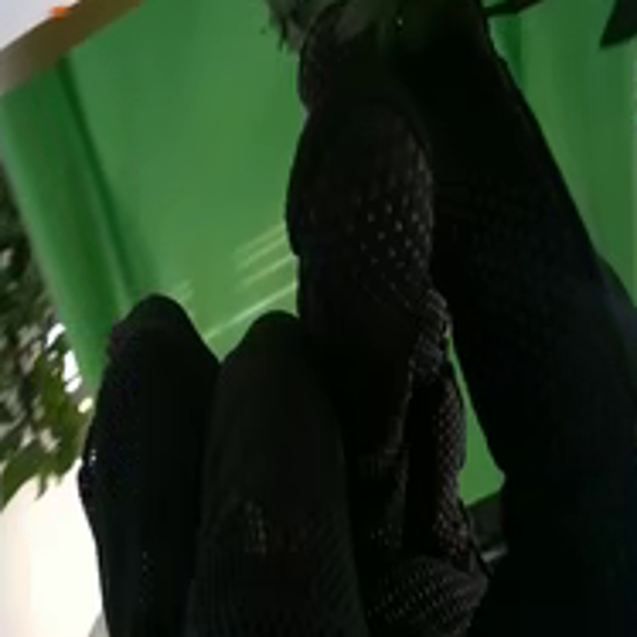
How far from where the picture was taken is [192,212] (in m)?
1.27

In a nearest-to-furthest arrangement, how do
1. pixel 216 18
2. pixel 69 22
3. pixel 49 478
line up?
pixel 69 22, pixel 216 18, pixel 49 478

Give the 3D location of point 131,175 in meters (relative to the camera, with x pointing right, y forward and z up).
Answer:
(-0.623, 1.259, 0.267)

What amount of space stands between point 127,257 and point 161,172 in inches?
8.45

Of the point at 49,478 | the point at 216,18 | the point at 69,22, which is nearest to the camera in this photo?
the point at 69,22

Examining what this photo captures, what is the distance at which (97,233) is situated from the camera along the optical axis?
1312mm

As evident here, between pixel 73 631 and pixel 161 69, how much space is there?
108.37 inches

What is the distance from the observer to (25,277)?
8.150ft

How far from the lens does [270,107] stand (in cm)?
120.8

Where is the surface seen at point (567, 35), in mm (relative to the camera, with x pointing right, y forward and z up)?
(752, 1188, 482)

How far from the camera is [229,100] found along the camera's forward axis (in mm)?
1206

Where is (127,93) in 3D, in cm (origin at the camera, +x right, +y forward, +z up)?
(-61.0, 121.0, 40.4)

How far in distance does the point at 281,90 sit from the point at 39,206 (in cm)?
81.8

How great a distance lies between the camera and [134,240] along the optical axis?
4.229 ft

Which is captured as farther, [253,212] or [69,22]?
[253,212]

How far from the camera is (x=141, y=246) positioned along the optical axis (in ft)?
4.24

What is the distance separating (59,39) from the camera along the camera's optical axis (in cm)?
31.9

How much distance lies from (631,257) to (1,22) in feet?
5.08

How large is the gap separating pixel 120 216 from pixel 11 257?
69.94 inches

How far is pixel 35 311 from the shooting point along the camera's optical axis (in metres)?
2.57

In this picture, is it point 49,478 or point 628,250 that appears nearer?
point 628,250

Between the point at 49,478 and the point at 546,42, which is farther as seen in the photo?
the point at 49,478

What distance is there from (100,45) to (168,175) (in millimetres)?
295
